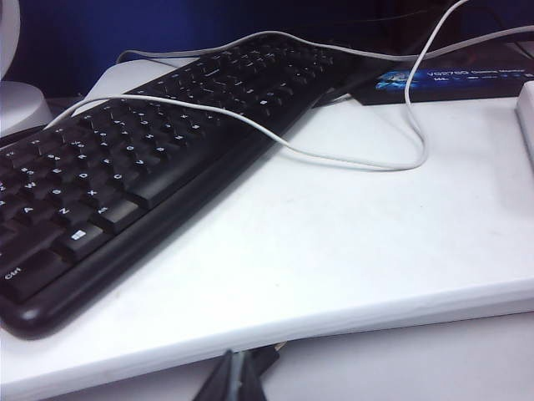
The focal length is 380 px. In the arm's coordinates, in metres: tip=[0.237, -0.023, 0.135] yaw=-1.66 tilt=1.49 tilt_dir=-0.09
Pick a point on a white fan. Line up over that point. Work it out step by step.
White fan: pixel (25, 110)
Spot straight below the gripper: below the picture
Offset right in the picture ~ -0.235 m
Offset up in the picture ~ 0.294 m
Picture right, in the arm's axes = (cos(yaw), sin(yaw)) = (cos(-1.66), sin(-1.66)) = (-0.089, -0.996)
Picture up, in the arm's axes = (-sin(yaw), cos(yaw)) = (0.996, -0.089)
Move = offset right * picture right + offset up * picture up = -0.235 * (-0.089, -0.996) + 0.294 * (0.996, -0.089) = (0.314, 0.208) m
New position = tip + move = (0.237, -0.023) + (0.314, 0.208) = (0.551, 0.185) m
Length of the move = sqrt(0.314**2 + 0.208**2) = 0.377 m
Already lined up (within 0.02 m)? 0.377 >= 0.02, so no
